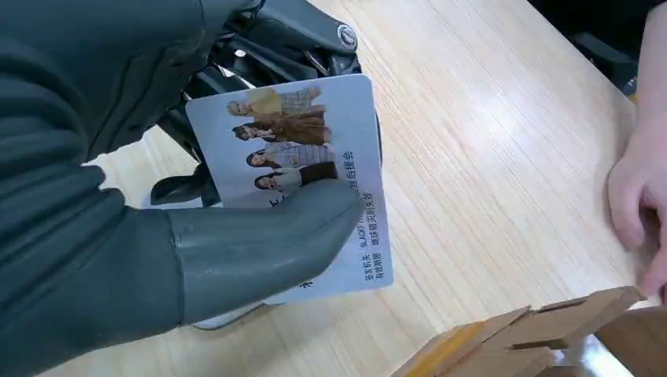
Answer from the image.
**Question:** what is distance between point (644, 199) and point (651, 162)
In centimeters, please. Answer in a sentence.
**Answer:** Between point (644, 199) and point (651, 162), the distance is 3.6 cm.

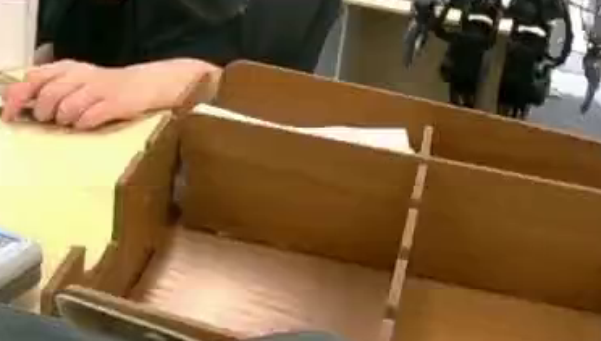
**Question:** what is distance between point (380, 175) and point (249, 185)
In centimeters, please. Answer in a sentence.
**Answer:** Between point (380, 175) and point (249, 185), the distance is 6.2 cm.

